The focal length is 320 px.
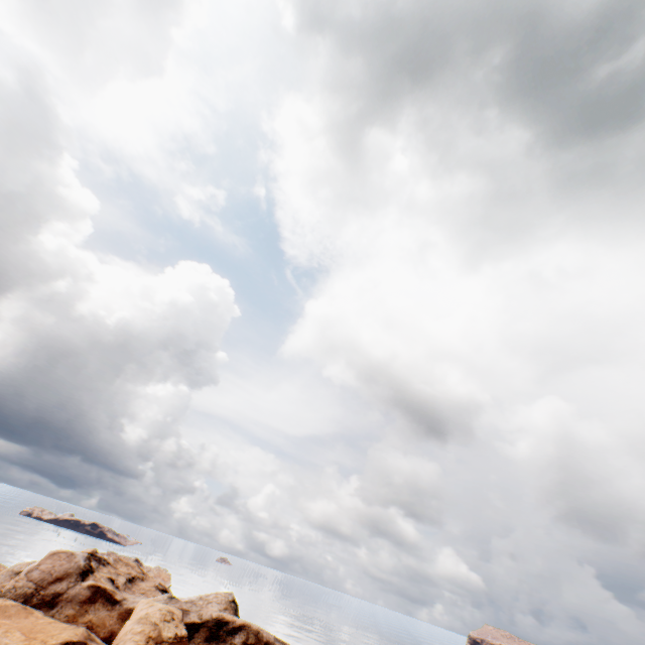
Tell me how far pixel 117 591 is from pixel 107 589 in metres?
3.26

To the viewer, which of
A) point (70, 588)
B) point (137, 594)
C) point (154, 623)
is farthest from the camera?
point (137, 594)

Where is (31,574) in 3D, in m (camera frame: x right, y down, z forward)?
(-31.05, 26.96, 34.44)

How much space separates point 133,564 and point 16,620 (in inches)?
1519

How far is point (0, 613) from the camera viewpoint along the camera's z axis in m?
21.9

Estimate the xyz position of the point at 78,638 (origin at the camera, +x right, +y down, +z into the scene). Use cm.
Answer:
(-1659, 2145, 2189)

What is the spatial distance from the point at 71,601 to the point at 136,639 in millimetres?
14895

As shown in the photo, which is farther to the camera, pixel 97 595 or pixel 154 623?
pixel 97 595

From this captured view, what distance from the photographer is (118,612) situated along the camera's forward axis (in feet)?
108

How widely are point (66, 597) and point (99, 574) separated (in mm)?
4336

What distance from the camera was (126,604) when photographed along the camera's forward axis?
1339 inches

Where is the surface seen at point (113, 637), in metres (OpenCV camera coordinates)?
(-20.29, 30.56, 31.30)

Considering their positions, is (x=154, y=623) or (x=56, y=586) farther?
(x=56, y=586)

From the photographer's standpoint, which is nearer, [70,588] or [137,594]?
[70,588]

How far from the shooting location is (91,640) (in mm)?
22656

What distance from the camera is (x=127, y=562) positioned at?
2068 inches

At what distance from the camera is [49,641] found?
2020cm

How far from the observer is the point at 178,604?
35906 millimetres

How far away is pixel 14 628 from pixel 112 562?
35509mm

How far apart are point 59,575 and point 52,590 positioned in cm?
130

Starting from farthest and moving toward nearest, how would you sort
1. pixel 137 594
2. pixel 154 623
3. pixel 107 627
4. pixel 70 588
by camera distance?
pixel 137 594
pixel 70 588
pixel 107 627
pixel 154 623

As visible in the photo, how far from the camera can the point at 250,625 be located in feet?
116

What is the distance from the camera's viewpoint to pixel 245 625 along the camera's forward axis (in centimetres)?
3522
